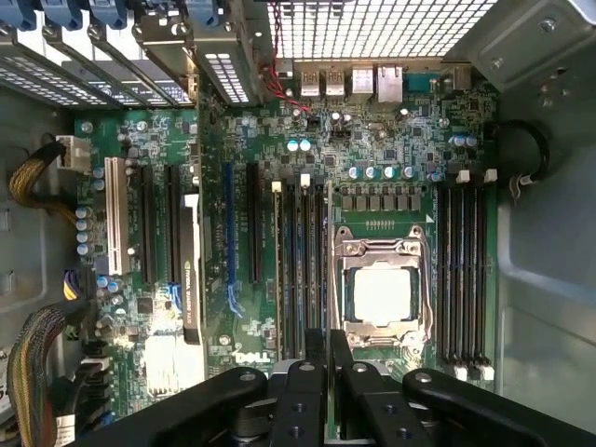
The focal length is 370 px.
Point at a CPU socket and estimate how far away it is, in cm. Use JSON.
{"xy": [384, 298], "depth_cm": 27.7}
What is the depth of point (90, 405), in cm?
27.3
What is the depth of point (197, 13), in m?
0.157
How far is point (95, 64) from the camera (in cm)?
19.6
